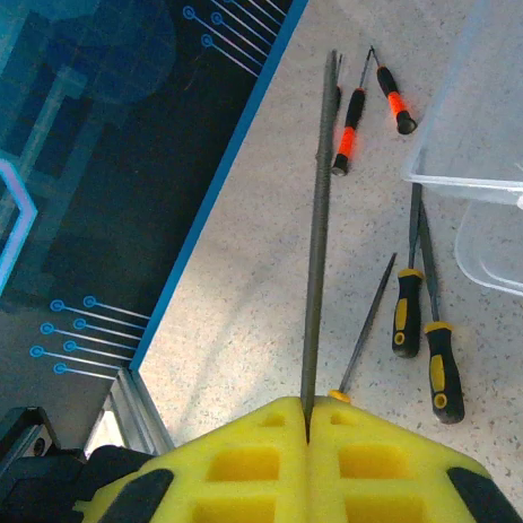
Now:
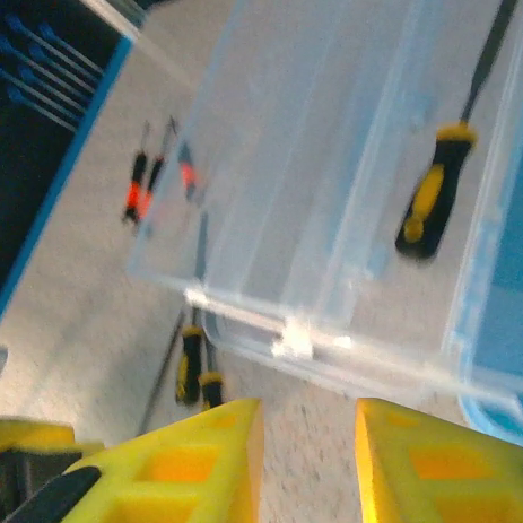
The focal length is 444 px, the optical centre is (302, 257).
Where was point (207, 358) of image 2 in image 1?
[431, 306]
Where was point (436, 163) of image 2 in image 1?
out of view
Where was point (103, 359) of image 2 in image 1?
[297, 300]
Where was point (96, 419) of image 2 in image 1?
[291, 359]
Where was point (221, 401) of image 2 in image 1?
[452, 355]
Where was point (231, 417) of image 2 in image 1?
on the gripper
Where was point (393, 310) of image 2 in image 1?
out of view
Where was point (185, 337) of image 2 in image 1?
[403, 280]
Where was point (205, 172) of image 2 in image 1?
[417, 100]
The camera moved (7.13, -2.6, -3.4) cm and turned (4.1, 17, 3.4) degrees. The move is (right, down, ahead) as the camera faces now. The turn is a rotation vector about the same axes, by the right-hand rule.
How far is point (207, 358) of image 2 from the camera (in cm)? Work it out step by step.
Same point in image 1: (431, 306)
Lens distortion: small
Corrected for the turn = (431, 306) rotated by (-4.1, -17, -3.4) degrees = (300, 332)
Disparity in x = 300 - 207 = 93 px
Pixels from centre = 300 - 302 = -2 px
Depth = (focal length * move right - pixels from centre * move ahead) / disparity = (444 * 7.13 - (-2) * (-3.4)) / 93 = (3165.72 - 6.8) / 93 = 3158.92 / 93 = 34.0 cm
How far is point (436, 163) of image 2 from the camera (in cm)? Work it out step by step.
Same point in image 1: out of view, so can't triangulate
Depth: about 18.5 cm
